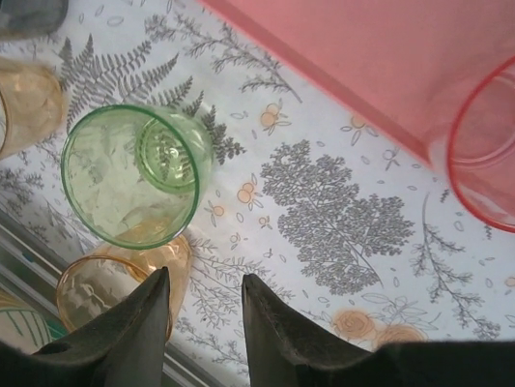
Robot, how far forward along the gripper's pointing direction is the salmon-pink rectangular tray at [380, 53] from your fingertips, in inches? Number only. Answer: 6.2
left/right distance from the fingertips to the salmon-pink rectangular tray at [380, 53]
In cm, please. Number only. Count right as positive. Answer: +10.8
